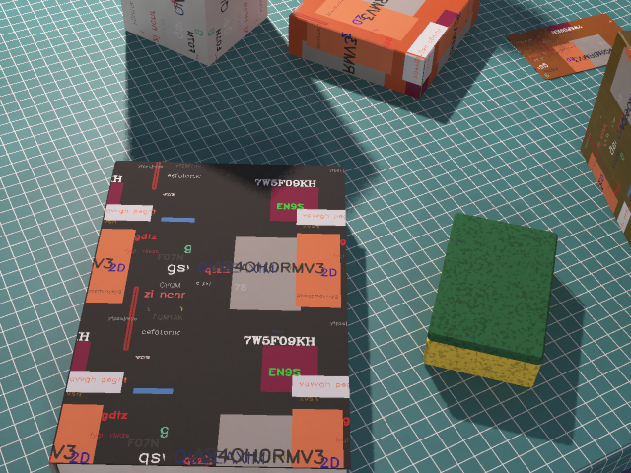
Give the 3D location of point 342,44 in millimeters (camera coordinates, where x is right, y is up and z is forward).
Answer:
(18, 128, 625)

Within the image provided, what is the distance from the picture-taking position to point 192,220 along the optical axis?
1.636ft

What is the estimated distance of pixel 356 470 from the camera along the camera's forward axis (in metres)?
0.439

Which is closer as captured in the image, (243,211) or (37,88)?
(243,211)

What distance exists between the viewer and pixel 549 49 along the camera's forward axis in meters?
0.666

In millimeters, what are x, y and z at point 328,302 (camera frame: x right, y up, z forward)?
(7, -33, 464)

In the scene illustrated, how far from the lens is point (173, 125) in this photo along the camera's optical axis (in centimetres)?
60.0

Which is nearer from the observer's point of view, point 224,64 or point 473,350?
point 473,350

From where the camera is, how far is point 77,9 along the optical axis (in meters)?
0.684

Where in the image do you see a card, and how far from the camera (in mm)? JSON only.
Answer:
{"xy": [568, 45], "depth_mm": 669}

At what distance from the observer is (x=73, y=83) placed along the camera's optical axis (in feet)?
2.056

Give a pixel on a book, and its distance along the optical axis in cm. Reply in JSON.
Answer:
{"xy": [213, 325], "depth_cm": 45.2}

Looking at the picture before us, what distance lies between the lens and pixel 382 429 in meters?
0.454

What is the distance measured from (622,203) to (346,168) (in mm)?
165

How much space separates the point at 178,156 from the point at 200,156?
1.3 cm

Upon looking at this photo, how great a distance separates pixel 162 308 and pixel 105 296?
0.030m

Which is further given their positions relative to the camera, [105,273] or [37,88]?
[37,88]

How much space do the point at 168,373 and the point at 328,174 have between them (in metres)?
0.155

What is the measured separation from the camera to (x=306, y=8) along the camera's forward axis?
2.088 feet
